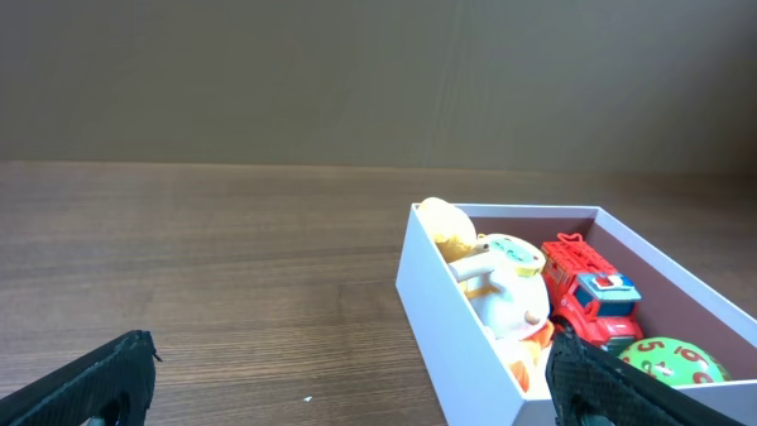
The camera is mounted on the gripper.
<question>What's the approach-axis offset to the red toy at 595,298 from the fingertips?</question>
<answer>6.9 inches</answer>
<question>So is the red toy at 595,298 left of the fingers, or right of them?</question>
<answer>right</answer>
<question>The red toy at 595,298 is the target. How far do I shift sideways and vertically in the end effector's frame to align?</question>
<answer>right 7.2 inches; down 4.9 inches</answer>
